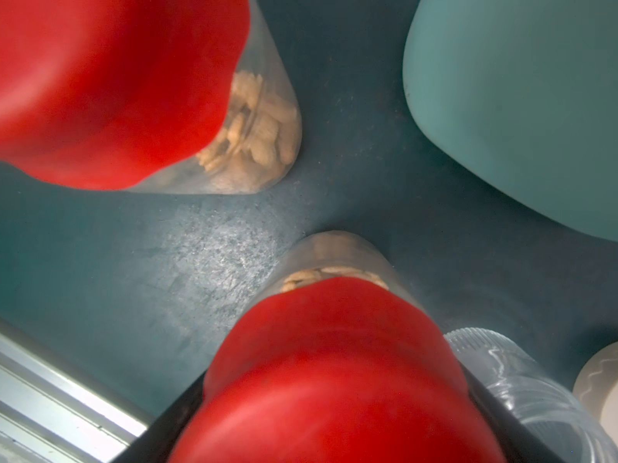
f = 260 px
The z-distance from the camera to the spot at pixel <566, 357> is 17cm.
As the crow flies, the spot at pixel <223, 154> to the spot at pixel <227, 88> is 2cm.
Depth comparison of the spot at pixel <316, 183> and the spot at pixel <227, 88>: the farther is the spot at pixel <316, 183>.
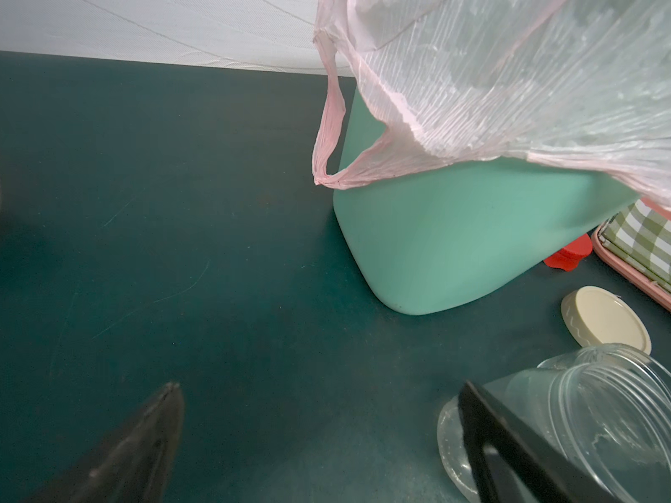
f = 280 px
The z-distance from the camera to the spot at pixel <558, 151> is 12cm.
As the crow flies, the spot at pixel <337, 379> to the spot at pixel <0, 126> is 47cm.
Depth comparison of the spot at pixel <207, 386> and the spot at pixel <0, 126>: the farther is the spot at pixel <0, 126>.
